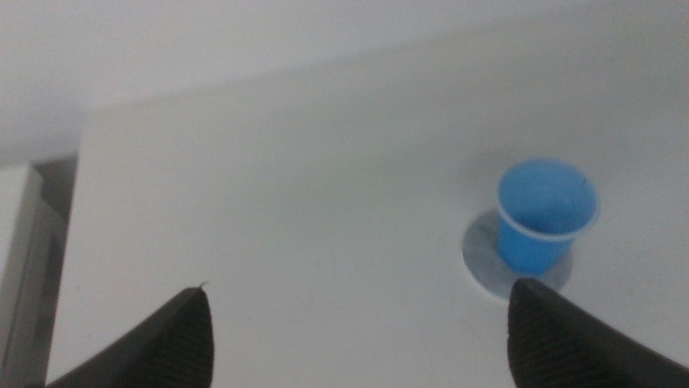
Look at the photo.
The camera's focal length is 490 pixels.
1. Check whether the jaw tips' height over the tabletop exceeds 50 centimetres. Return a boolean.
False.
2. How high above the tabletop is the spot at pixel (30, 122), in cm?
2.1
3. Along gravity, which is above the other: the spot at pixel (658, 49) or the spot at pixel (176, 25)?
spot at pixel (176, 25)
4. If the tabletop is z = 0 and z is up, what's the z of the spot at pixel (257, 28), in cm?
7.5
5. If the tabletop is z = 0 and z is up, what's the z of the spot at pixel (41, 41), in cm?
11.5
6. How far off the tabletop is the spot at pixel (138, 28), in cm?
10.6
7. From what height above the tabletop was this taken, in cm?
37.6
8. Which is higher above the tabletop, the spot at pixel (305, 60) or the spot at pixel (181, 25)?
spot at pixel (181, 25)
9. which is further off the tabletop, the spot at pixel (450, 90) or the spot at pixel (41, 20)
spot at pixel (41, 20)
